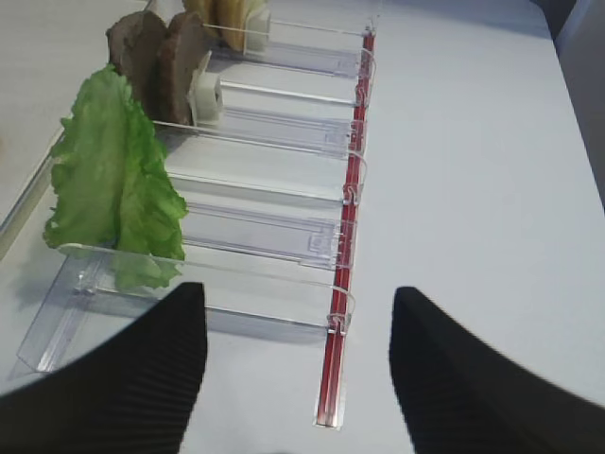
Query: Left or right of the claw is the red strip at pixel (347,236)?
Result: Compared with the jaws, the red strip at pixel (347,236) is off to the right.
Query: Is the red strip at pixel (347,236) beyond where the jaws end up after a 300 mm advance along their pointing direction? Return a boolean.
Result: false
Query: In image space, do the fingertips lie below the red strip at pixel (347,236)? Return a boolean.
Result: True.
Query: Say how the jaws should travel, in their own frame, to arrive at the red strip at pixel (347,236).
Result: In the end effector's own frame, reaching the red strip at pixel (347,236) takes a move of 33 mm right, 72 mm down and 202 mm forward.
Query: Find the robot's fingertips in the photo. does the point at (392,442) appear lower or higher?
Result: In the photo, the point at (392,442) appears lower than the robot's fingertips.
